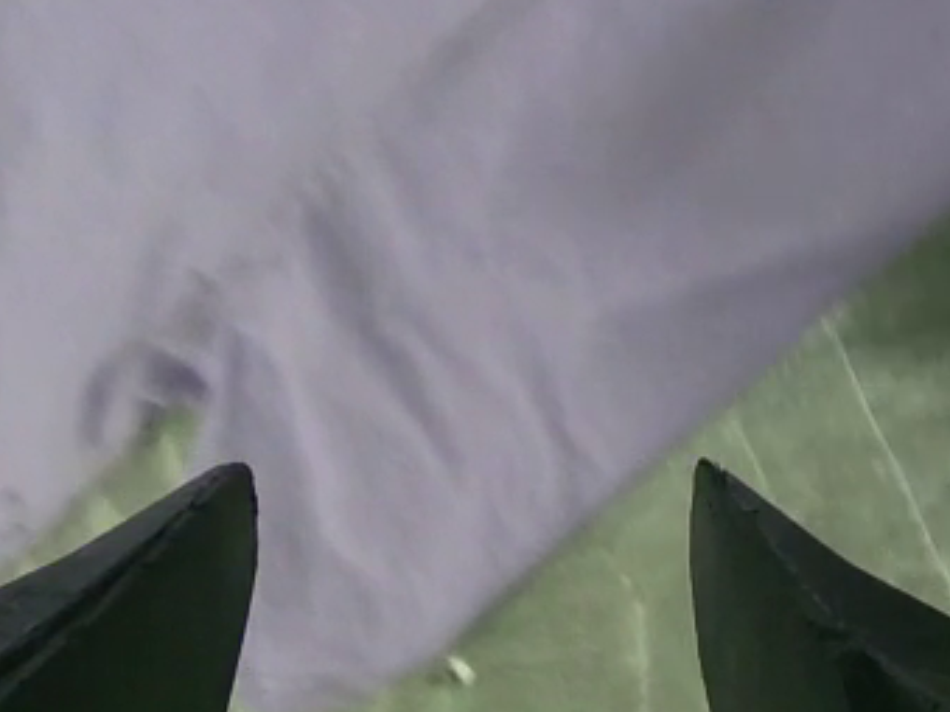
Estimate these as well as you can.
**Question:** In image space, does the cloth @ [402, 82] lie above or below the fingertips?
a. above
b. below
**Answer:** a

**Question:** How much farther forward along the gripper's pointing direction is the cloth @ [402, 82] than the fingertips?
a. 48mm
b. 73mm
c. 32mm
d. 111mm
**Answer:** b

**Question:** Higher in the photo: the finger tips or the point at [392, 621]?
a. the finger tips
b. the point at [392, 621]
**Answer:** a

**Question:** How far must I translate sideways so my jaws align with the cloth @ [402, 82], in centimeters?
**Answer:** Left by 1.3cm

